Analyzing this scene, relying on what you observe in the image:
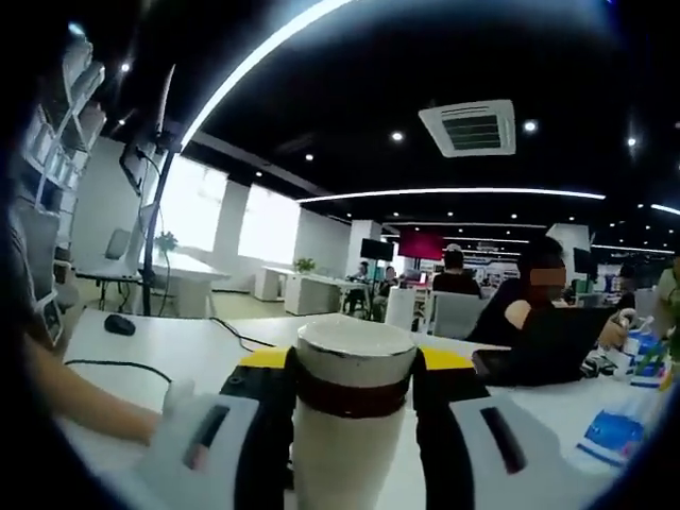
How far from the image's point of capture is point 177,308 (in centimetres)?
200.6

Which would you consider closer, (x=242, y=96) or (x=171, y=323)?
(x=171, y=323)

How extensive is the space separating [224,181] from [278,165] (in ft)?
4.309

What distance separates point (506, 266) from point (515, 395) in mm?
5928

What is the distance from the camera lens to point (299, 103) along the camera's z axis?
2.458m

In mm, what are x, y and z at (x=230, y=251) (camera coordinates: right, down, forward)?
(-2669, 94, 4365)

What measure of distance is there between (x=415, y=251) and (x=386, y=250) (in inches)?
39.11

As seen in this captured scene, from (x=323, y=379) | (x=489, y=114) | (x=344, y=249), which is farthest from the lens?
(x=344, y=249)

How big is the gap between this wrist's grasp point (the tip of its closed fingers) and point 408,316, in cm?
64.8

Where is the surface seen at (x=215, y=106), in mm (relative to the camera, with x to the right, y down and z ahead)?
(-1679, -1714, 1949)

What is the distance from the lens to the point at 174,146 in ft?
1.999

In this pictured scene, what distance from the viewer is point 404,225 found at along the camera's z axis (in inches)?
243.99

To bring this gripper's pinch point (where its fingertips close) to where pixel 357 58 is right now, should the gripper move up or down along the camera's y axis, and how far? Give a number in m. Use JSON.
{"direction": "up", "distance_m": 1.928}

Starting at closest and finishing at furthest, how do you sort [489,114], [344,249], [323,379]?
[323,379]
[489,114]
[344,249]

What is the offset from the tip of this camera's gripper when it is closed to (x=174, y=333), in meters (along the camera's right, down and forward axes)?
(-0.495, 0.179, 0.304)

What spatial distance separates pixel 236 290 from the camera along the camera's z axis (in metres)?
4.414

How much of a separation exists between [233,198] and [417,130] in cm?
401.4

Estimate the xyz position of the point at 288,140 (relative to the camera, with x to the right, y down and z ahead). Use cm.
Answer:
(-109.0, -180.8, 340.1)

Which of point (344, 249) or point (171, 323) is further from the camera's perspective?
point (344, 249)

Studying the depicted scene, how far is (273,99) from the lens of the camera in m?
2.365

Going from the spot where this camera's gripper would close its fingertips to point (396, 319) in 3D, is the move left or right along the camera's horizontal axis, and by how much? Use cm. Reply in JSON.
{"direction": "right", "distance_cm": 13.8}

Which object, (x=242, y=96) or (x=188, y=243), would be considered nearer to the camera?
(x=242, y=96)

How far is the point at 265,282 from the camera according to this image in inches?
170.54

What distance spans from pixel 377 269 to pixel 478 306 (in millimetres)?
2875

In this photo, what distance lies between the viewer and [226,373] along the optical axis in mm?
350

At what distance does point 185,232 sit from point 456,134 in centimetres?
476.9

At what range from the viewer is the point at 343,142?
10.835ft
